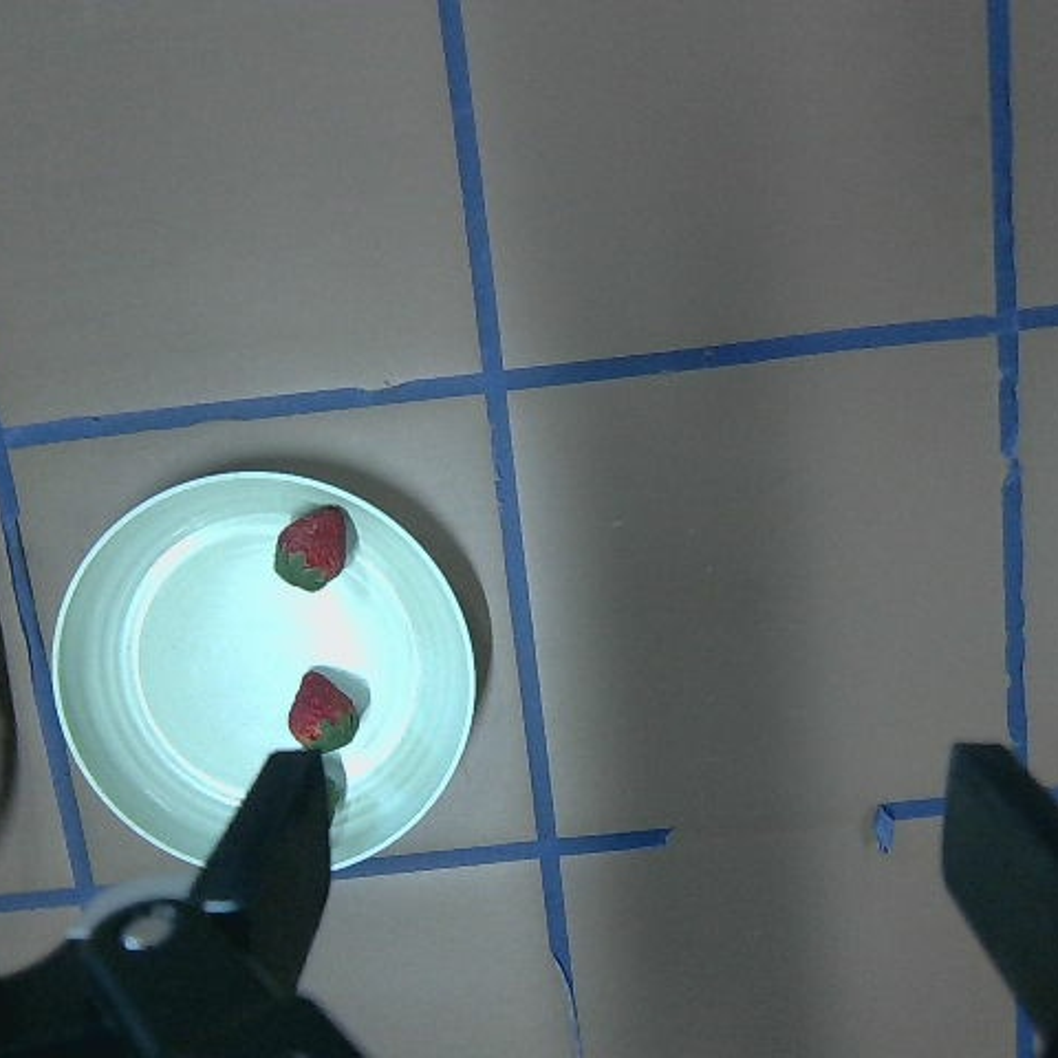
Prompt: Planning a pinch grasp on the strawberry at (309, 556): how wide is it?
[A] 1.6 cm
[B] 3.0 cm
Response: [B] 3.0 cm

